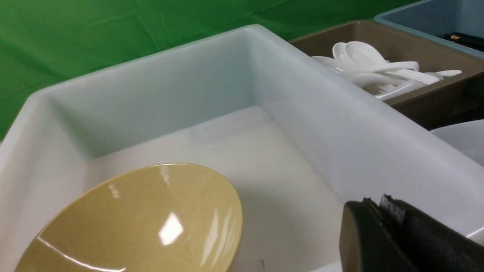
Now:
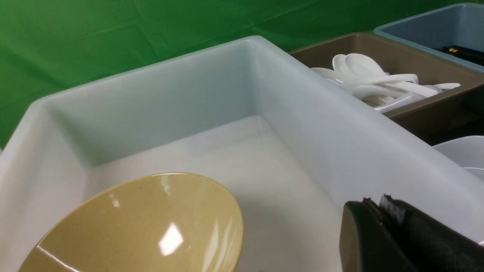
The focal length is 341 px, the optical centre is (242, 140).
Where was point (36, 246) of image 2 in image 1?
[36, 237]
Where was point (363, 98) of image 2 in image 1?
[363, 86]
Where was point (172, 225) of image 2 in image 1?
[172, 215]
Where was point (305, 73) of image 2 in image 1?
[305, 62]
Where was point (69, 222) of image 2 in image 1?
[68, 213]
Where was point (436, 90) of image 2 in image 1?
[437, 78]
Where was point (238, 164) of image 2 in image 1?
[238, 154]
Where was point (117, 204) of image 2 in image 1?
[117, 195]
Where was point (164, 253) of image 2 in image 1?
[164, 243]
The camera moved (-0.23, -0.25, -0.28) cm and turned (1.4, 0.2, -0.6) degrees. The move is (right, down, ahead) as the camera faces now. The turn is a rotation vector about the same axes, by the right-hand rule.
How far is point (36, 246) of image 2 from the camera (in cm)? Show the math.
In image 1: (36, 237)
Lens distortion: small
With the camera's turn undone = (36, 237) rotated by (-1.4, -0.2, 0.6) degrees = (32, 244)
Shift in x = 32 − 36 = -4 px, too small to triangulate
Depth ≈ 35.1 cm
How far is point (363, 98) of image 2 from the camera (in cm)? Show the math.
In image 1: (363, 86)
Lens distortion: small
With the camera's turn undone = (363, 86) rotated by (-1.4, -0.2, 0.6) degrees = (362, 96)
Shift in y = 96 − 98 = -2 px, too small to triangulate
Depth ≈ 51.2 cm
